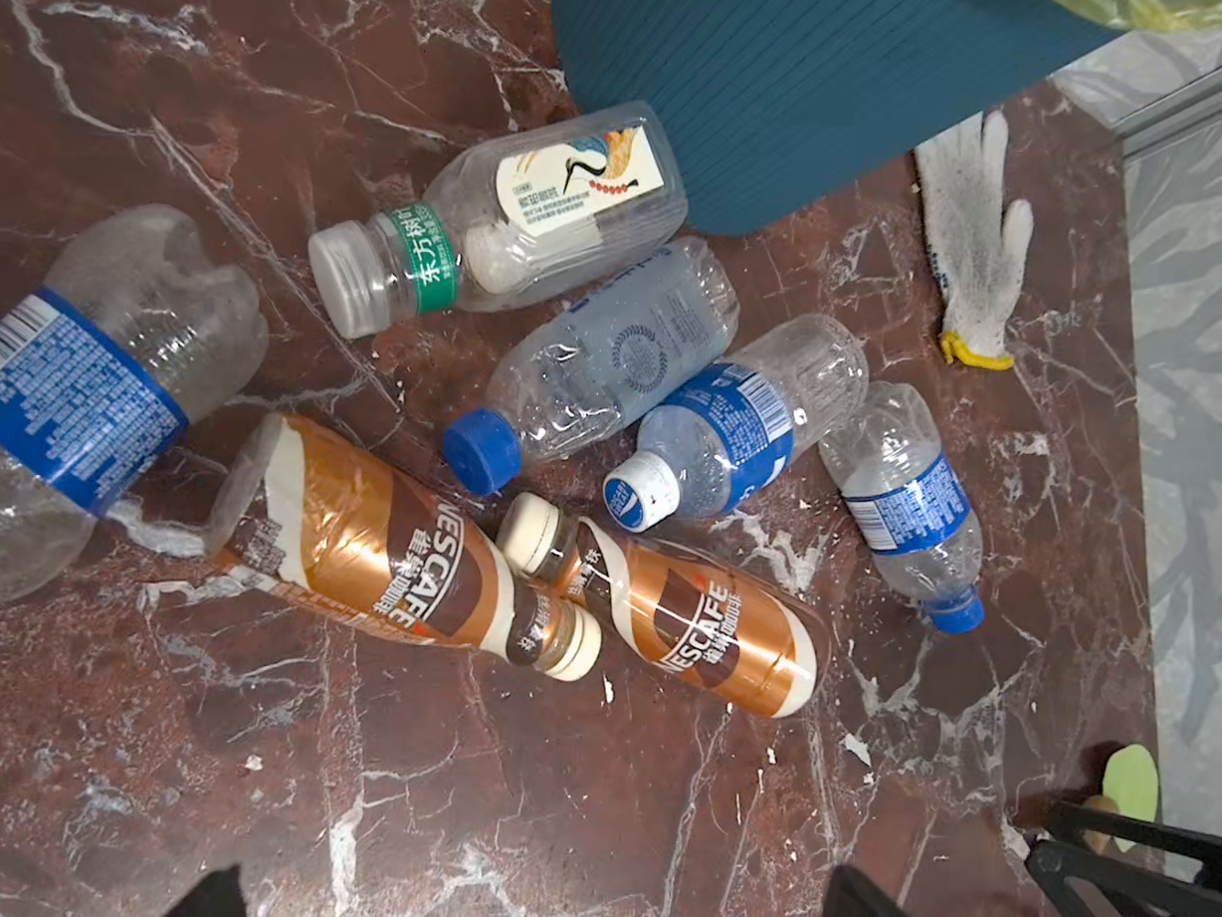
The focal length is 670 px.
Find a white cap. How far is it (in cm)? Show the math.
Pixel: (639, 487)
Opposite edges: (611, 515), (672, 469)
Size in the image = sqrt((672 - 611)^2 + (515 - 469)^2) = 76 px
Actual size: about 3.4 cm
Depth = focal length * actual size / size in the image = 670 * 3.4 / 76 = 30.0 cm
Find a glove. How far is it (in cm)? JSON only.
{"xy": [977, 246], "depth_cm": 52.1}
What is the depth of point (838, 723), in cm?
41.2
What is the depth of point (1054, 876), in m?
0.29
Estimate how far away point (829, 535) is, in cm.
42.4
